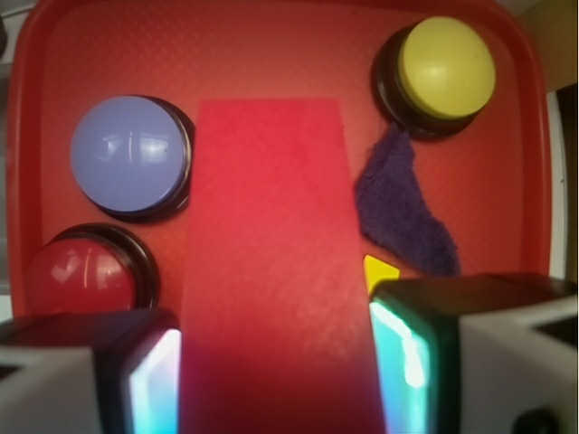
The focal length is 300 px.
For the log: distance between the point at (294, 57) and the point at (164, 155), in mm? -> 121
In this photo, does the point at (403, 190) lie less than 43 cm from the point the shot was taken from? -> Yes.
